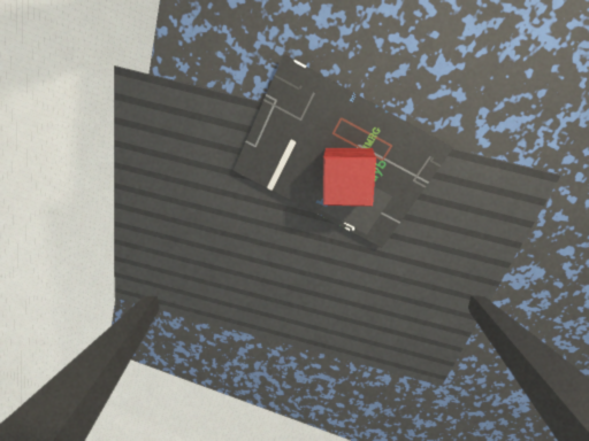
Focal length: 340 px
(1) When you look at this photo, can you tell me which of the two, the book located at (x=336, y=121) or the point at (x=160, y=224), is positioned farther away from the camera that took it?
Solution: point at (x=160, y=224)
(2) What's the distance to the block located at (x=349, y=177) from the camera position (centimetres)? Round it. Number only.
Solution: 28
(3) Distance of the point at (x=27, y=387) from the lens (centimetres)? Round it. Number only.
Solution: 151
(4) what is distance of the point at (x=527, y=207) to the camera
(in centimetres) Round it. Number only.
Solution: 32
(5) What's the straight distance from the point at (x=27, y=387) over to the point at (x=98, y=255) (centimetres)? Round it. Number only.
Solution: 88
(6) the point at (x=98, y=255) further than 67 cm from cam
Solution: yes
